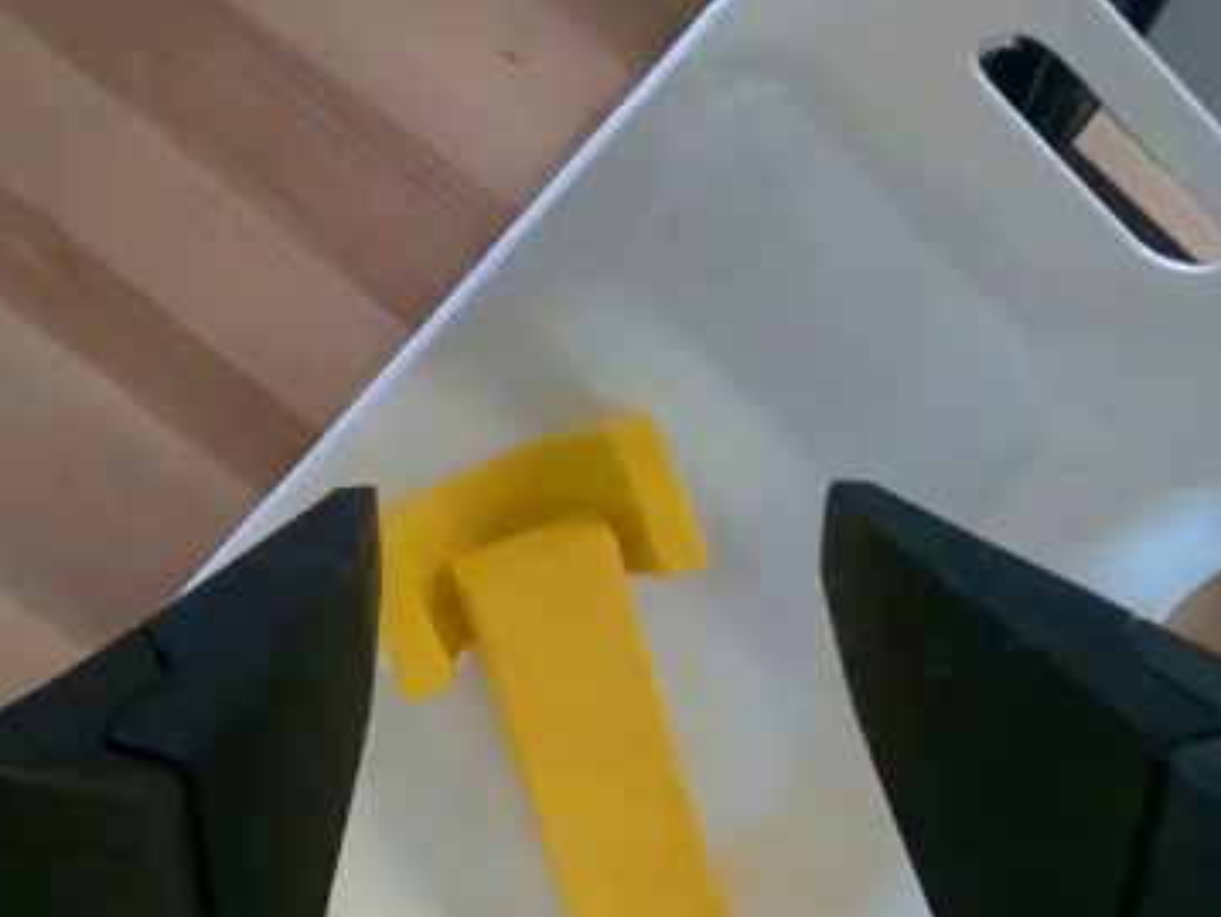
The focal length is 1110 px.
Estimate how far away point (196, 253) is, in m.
0.219
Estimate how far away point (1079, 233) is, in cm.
20.8
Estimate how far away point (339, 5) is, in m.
0.225
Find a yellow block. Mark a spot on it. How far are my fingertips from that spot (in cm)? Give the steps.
Where the fingertips would meet: pixel (614, 529), depth: about 10.9 cm
Yellow block: pixel (543, 588), depth: about 20.7 cm
Forward = object depth - fingertip depth = 20.7 - 10.9 = 9.8 cm
Right of the fingertips: about -0.4 cm
Down from the fingertips: about 2.8 cm
Straight-line distance = sqrt(forward^2 + right^2 + down^2) = sqrt(9.8^2 + (-0.4)^2 + 2.8^2) = 10.2 cm
